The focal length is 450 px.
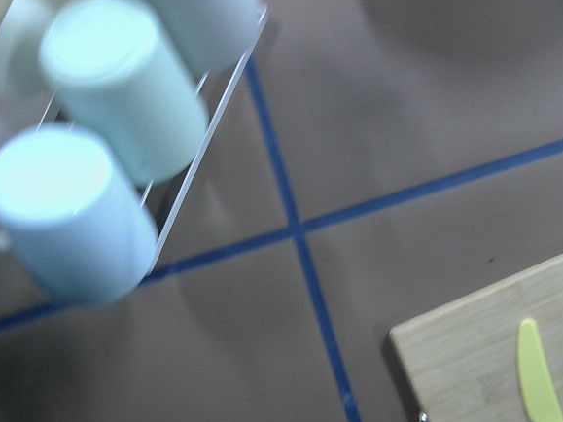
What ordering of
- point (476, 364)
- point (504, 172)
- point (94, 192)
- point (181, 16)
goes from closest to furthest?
point (94, 192) → point (181, 16) → point (476, 364) → point (504, 172)

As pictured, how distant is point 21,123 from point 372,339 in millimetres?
334

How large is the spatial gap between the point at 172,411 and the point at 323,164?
0.23m

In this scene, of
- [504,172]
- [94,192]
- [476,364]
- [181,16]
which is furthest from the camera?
[504,172]

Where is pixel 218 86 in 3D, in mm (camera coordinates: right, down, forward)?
(-51, -101, 367)

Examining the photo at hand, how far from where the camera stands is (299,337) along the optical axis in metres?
0.35

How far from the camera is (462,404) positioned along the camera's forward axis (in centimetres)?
32.4

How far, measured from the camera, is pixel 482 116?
0.35 m

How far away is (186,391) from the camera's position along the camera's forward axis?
1.157 ft

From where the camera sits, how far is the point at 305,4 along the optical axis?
367 millimetres

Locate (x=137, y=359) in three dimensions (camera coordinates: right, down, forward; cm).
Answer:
(-11.3, 11.6, 35.7)

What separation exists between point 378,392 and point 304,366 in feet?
0.20

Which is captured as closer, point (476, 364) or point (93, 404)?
point (476, 364)

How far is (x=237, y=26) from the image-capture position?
0.849 feet

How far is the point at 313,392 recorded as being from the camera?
1.137 ft

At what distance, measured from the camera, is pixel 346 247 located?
352mm

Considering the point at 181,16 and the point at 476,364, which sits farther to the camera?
the point at 476,364

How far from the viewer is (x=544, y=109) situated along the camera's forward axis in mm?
349

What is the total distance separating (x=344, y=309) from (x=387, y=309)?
0.03 m

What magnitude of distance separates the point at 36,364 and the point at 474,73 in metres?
0.42

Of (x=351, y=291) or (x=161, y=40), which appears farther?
(x=351, y=291)

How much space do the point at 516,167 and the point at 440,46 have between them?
0.370 feet

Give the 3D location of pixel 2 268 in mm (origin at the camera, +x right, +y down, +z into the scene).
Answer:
(-226, 47, 369)
